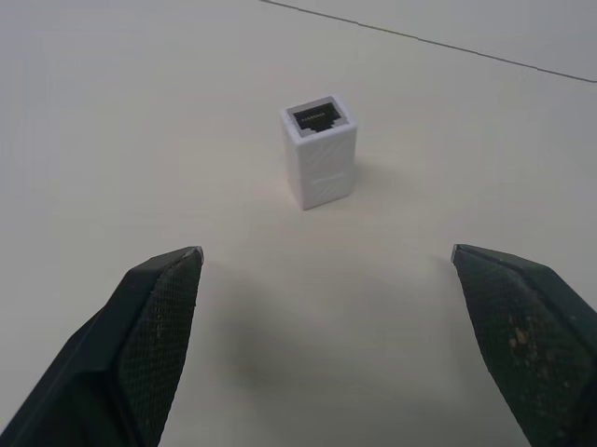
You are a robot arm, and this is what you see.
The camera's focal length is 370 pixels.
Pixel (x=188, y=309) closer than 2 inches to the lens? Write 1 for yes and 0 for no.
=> 0
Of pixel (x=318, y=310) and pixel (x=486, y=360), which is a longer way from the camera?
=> Pixel (x=318, y=310).
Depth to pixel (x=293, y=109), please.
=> ~4.2 inches.
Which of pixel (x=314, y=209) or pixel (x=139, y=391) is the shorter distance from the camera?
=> Pixel (x=139, y=391).
